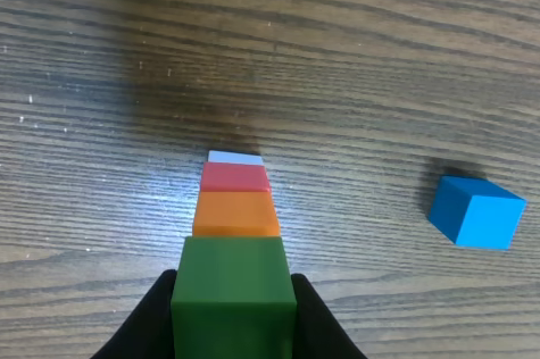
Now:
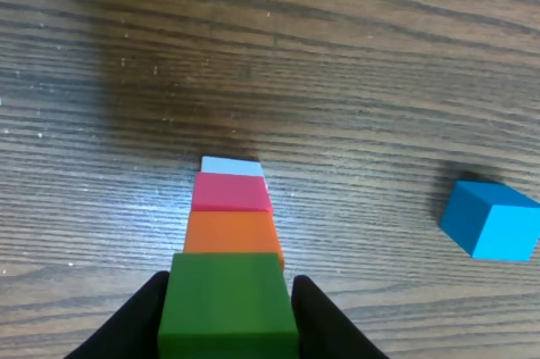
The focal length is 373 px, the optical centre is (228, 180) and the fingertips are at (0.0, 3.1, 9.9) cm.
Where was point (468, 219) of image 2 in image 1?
[452, 211]
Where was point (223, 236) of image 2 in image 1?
[226, 211]
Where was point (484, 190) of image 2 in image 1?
[468, 184]
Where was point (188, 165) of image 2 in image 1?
[196, 158]
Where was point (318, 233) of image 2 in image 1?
[315, 224]
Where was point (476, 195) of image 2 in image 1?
[459, 188]
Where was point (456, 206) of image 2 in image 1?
[442, 199]
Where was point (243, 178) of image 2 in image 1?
[246, 167]
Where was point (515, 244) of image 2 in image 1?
[492, 232]
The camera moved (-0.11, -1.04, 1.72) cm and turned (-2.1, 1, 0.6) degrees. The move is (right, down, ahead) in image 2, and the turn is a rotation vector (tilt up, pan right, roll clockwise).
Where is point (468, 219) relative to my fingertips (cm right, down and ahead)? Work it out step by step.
Same point in image 1: (452, 211)
Lens distortion: small
With the camera's turn undone = (452, 211) rotated by (2.1, -1, -0.6) degrees = (443, 195)
Parallax in x = 443 − 468 = -25 px
Pixels from centre = 443 − 228 = 215 px
Depth = (focal length × move right − pixels from centre × move ahead) ÷ parallax = (373 × (-0.11) − 215 × 1.72) ÷ (-25) = (-41.03 − 369.8) ÷ (-25) = -410.83 ÷ (-25) = 16.4 cm
Right of the camera = (x − centre x) × depth ÷ focal length = (468 − 228) × 16.4 ÷ 373 = 10.6 cm
Down from the camera = (y − centre y) × depth ÷ focal length = (219 − 180) × 16.4 ÷ 373 = 1.7 cm
Offset = (right, down, depth) − fingertips = (10.6, 1.7, 16.4) − (0.0, 3.1, 9.9) = (10.6, -1.4, 6.5) cm
Between the fingers? no
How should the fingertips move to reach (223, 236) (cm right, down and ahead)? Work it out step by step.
Same point in image 1: (226, 211)
Lens distortion: small
With the camera's turn undone = (226, 211) rotated by (2.1, -1, -0.6) degrees = (220, 197)
Parallax in y = 197 − 236 = -39 px
Pixels from centre = 197 − 180 = 17 px
Depth = (focal length × move down − pixels from centre × move ahead) ÷ parallax = (373 × (-1.04) − 17 × 1.72) ÷ (-39) = (-387.92 − 29.24) ÷ (-39) = -417.16 ÷ (-39) = 10.7 cm
Right of the camera = (x − centre x) × depth ÷ focal length = (223 − 228) × 10.7 ÷ 373 = -0.1 cm
Down from the camera = (y − centre y) × depth ÷ focal length = (236 − 180) × 10.7 ÷ 373 = 1.6 cm
Offset = (right, down, depth) − fingertips = (-0.1, 1.6, 10.7) − (0.0, 3.1, 9.9) = (-0.1, -1.5, 0.8) cm
Between the fingers? maybe
